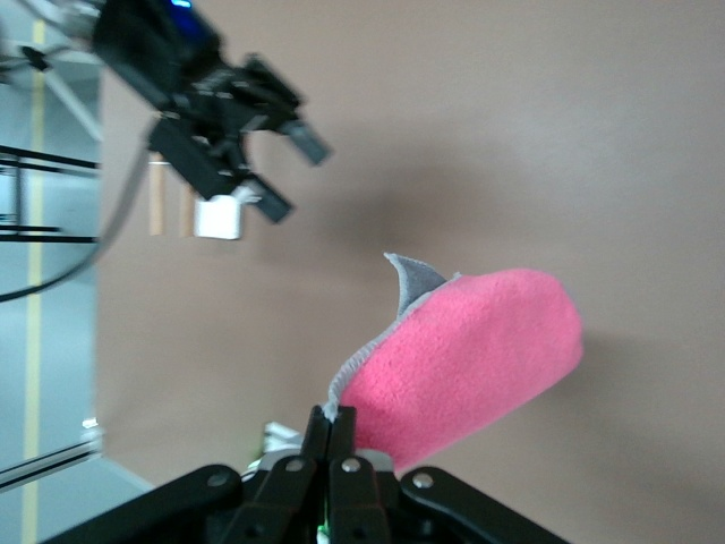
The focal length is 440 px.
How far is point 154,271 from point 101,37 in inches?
26.14

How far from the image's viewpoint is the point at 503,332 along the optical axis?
0.206 meters

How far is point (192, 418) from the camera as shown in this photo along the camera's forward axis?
90.6 centimetres

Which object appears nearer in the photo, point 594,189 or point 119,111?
point 594,189

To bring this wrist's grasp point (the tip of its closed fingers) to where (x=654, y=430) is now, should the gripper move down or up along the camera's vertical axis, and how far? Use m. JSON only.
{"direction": "down", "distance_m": 0.120}

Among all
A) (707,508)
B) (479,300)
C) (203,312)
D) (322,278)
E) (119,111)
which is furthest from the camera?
(119,111)

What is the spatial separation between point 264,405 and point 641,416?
0.591m

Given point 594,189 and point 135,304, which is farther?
point 135,304

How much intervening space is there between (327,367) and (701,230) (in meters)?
0.537

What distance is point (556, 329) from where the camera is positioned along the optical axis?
22.7cm

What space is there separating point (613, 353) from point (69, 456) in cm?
115.0

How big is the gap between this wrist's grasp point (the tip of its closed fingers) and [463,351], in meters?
0.065

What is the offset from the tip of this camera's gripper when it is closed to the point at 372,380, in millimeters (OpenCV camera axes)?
(13, -17, 11)

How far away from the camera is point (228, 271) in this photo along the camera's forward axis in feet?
2.735

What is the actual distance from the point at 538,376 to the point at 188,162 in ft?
1.098

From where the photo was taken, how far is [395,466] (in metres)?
0.168

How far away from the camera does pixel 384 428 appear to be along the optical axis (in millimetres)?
167

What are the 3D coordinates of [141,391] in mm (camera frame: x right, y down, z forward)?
(-511, 268, 991)

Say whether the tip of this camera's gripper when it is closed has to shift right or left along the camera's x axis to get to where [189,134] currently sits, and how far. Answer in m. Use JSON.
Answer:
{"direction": "left", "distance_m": 0.144}

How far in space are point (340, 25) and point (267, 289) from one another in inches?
17.78

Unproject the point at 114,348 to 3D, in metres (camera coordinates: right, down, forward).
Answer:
(-0.596, 0.178, 1.036)

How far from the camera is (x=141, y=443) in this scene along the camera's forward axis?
1.003 meters

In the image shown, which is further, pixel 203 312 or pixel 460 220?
pixel 203 312

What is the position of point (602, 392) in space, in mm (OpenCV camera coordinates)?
(286, 143, 525)

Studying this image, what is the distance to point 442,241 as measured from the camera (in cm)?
61.8

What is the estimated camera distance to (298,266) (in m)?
0.748

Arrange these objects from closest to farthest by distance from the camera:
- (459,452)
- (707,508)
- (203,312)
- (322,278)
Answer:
(707,508)
(459,452)
(322,278)
(203,312)
